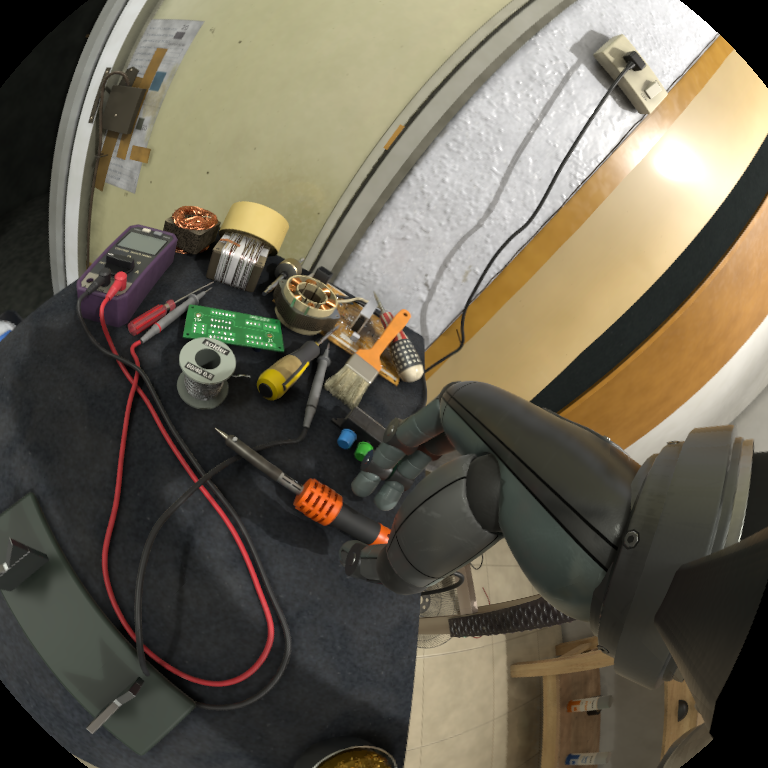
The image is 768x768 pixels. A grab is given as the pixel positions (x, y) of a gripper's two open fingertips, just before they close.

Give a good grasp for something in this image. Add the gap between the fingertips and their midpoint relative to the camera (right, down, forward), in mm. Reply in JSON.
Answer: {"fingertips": [[271, 358], [308, 387]], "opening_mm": 44, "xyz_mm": [-85, -10, 253]}

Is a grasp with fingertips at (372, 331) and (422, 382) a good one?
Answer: Yes

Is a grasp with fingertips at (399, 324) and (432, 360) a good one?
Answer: No

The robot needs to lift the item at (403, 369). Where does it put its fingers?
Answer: [[348, 344], [387, 390]]

